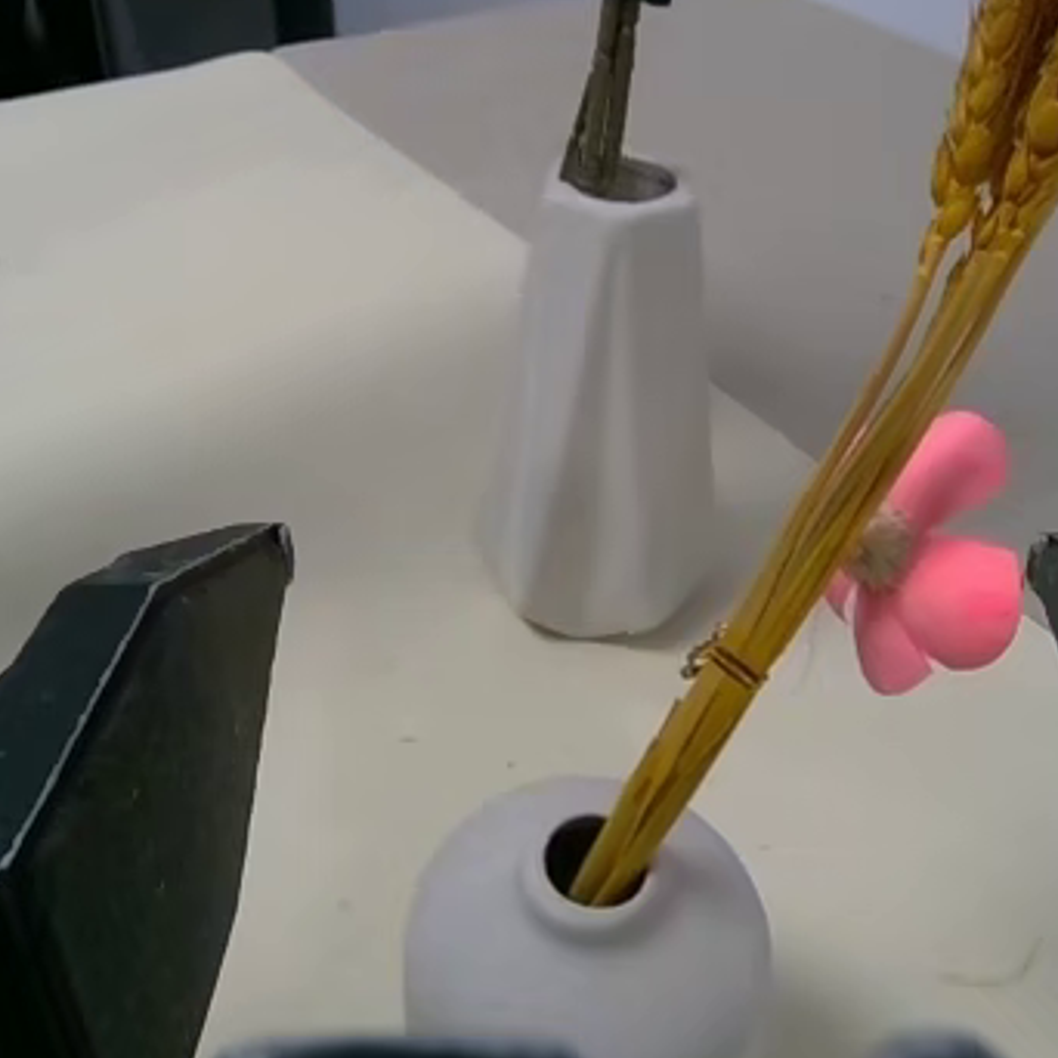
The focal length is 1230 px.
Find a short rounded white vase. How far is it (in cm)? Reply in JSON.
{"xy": [651, 985], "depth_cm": 20.8}
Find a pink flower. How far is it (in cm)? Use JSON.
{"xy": [926, 595], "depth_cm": 18.7}
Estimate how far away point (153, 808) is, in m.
0.07
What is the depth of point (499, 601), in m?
0.39
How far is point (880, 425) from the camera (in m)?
0.18
